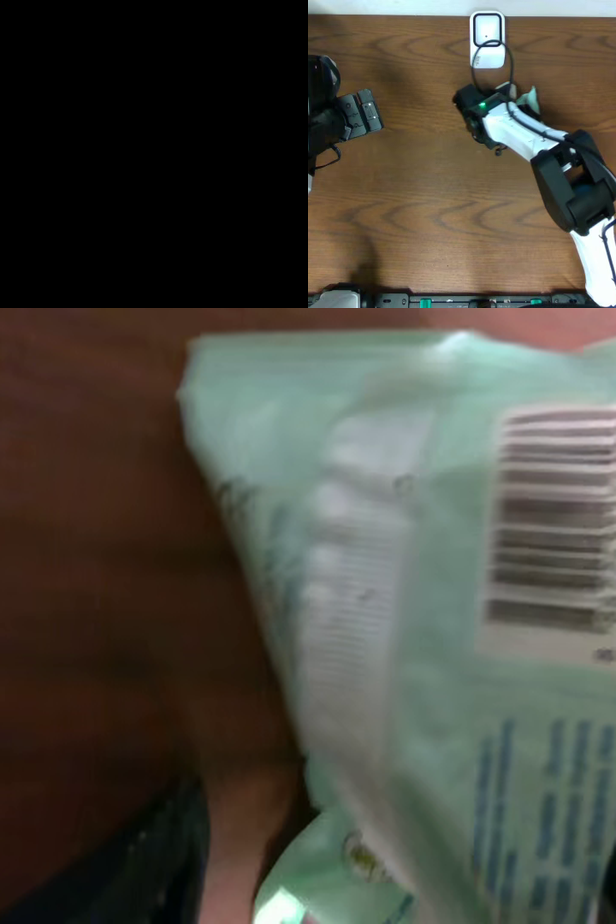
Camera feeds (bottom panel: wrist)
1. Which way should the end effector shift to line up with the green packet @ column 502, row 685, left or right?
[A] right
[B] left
A
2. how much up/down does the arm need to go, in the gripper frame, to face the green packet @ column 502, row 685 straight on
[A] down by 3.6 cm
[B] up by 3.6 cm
B
